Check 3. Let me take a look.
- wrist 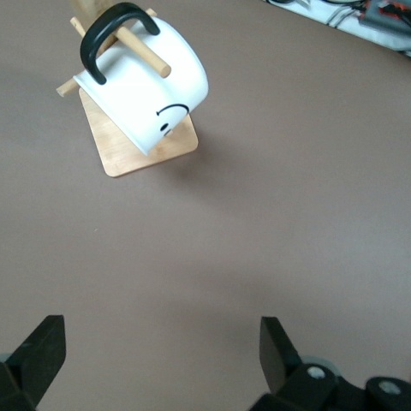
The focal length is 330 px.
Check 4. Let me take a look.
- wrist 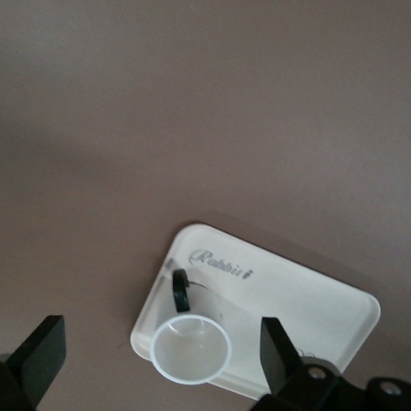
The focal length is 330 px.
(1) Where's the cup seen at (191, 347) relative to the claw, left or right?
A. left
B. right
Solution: B
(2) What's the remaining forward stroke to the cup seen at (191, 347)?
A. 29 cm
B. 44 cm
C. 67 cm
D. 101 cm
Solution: A
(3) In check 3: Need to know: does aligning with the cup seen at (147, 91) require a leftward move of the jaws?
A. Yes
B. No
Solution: A
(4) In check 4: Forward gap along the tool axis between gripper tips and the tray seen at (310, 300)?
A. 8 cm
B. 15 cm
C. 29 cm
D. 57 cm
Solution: C
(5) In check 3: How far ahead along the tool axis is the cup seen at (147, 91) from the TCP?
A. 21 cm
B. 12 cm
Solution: B
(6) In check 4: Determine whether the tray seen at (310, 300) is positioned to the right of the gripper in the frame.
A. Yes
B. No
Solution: A
